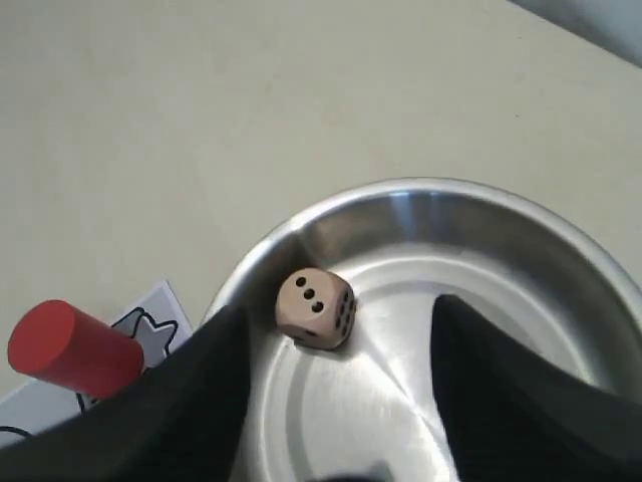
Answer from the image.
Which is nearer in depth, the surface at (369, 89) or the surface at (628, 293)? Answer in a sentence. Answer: The nearer to the camera, of the surface at (369, 89) and the surface at (628, 293), is the surface at (628, 293).
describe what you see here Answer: A wooden die sits in a shiny metal bowl between two dark, blurry gripper fingers, with a red cylinder and a white card with black line drawings on the pale surface to the left.
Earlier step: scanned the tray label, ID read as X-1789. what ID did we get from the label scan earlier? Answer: The label scan gave ID X-1789.
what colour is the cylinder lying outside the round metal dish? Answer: The cylinder is red.
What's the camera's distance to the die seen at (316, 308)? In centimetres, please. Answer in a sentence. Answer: Looking through the camera, the die seen at (316, 308) is about 22.6 centimeters away.
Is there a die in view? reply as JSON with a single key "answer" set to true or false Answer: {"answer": true}
